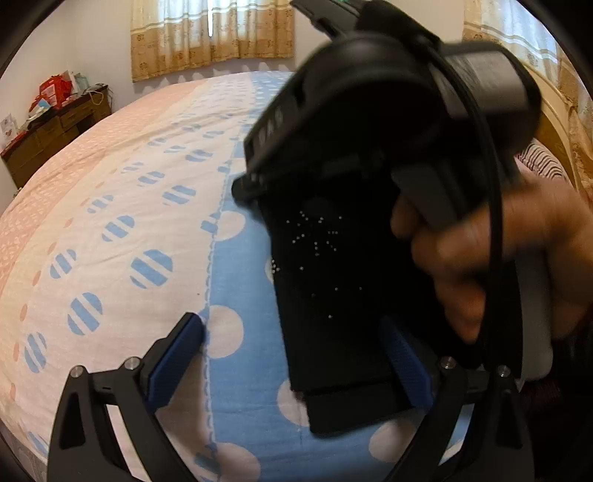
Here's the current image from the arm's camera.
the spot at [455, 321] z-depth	7.9 centimeters
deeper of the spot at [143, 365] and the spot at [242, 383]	The spot at [242, 383]
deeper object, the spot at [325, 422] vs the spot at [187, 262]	The spot at [187, 262]
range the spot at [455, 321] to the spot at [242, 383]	9.9 centimeters
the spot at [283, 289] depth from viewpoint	11.4 centimeters
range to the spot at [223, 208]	15.7 centimeters
